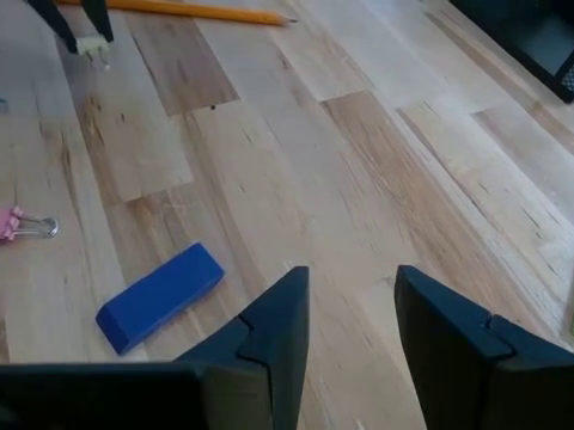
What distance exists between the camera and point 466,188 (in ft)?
0.693

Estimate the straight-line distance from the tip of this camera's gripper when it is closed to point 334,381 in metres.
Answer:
0.065

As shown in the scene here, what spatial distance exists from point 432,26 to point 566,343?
0.250 m

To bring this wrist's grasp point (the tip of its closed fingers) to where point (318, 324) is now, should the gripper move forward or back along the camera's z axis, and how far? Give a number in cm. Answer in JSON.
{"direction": "forward", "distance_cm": 5.7}

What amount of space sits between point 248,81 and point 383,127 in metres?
0.089

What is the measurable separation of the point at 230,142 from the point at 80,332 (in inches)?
4.55

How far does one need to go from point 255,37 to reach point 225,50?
26 millimetres

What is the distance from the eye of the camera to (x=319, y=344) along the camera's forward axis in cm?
16.0

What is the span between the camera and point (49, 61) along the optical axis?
0.245m

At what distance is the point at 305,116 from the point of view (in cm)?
23.4

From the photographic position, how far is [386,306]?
171 mm

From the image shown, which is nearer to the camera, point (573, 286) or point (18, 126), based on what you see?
point (573, 286)

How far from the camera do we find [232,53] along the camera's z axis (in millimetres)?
262

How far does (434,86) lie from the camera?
0.260m

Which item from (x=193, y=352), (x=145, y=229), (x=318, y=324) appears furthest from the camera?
(x=145, y=229)

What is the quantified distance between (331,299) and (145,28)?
8.76 inches

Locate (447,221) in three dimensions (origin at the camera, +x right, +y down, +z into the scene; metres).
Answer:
(0.085, 0.003, 0.198)

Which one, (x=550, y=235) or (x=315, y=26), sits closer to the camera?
(x=550, y=235)

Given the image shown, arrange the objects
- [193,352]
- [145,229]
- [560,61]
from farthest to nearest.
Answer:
1. [560,61]
2. [145,229]
3. [193,352]

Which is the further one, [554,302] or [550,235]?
[550,235]

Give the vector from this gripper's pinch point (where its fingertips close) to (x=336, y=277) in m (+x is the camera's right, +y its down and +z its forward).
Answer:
(0.002, 0.010, 0.069)

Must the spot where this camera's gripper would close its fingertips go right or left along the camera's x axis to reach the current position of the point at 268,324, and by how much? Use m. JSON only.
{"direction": "left", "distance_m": 0.024}

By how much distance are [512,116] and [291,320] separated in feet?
0.811

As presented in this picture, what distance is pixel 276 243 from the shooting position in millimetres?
185

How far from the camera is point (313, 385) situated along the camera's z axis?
0.151 m

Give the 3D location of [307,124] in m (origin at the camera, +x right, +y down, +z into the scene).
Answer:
(0.013, -0.053, 0.230)

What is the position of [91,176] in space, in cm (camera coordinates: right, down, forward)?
(-9.6, -1.9, 20.0)
